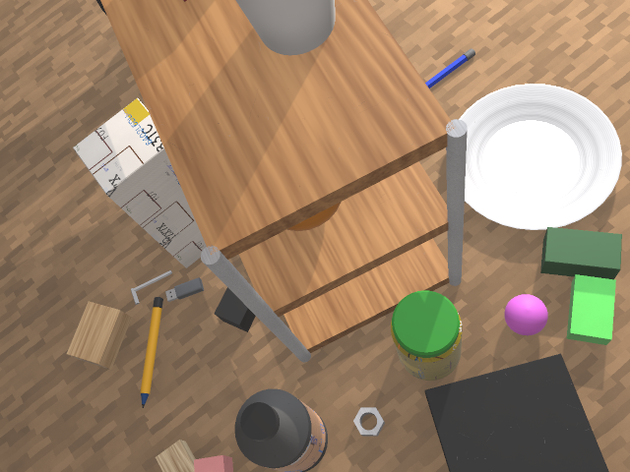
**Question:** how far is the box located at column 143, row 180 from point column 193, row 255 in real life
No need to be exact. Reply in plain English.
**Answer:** 169 millimetres

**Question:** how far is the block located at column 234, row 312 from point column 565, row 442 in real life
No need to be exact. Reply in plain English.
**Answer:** 338 millimetres

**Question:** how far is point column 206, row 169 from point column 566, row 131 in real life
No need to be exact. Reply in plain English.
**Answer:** 456 millimetres

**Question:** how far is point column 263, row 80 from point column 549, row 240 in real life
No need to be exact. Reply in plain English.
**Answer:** 350 millimetres

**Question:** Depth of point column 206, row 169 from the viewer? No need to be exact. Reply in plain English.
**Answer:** That's 453 millimetres.

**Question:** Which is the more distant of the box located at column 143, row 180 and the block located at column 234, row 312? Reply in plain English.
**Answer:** Probably the block.

